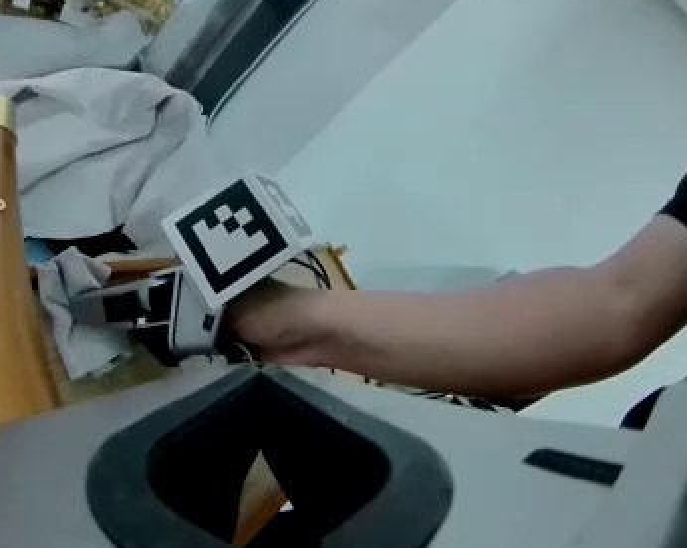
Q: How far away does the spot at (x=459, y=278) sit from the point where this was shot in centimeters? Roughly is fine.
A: About 148 centimeters.
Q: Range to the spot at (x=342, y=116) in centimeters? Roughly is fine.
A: About 53 centimeters.
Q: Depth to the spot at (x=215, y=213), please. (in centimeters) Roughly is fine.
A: About 16 centimeters.
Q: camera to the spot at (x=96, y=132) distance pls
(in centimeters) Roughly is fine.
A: About 34 centimeters.
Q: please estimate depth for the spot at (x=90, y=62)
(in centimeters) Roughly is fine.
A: About 39 centimeters.
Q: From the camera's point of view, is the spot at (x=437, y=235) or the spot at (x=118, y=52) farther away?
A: The spot at (x=437, y=235).
